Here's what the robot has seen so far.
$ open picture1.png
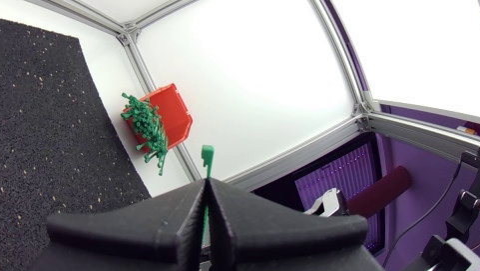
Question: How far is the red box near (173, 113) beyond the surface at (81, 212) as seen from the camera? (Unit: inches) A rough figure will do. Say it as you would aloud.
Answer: Eighteen inches

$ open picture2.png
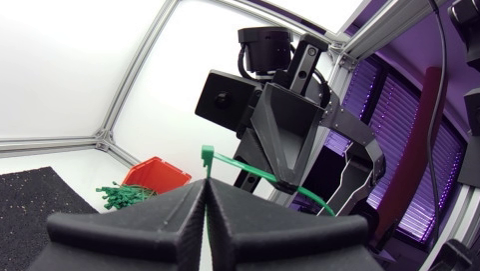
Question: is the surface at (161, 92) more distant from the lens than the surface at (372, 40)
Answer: Yes

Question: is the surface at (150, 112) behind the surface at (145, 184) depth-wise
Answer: Yes

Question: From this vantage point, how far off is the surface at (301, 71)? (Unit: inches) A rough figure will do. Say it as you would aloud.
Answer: Seven inches

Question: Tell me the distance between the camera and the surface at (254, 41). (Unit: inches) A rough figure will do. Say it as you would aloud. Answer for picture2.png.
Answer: Ten inches

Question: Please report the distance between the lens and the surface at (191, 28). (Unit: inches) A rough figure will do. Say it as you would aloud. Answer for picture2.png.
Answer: Thirty-two inches

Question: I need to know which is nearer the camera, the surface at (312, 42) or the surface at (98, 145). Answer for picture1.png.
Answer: The surface at (98, 145)

